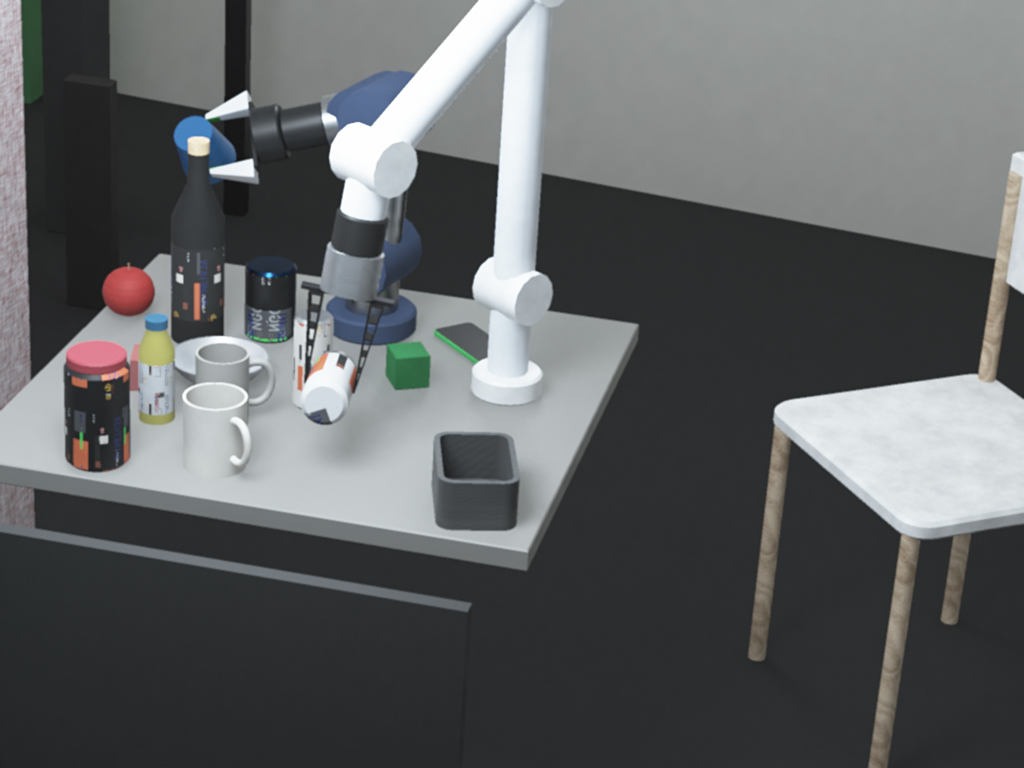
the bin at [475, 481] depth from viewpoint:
307 centimeters
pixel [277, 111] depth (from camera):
362 centimeters
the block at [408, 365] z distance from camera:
345 centimeters
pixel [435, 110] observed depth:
312 centimeters
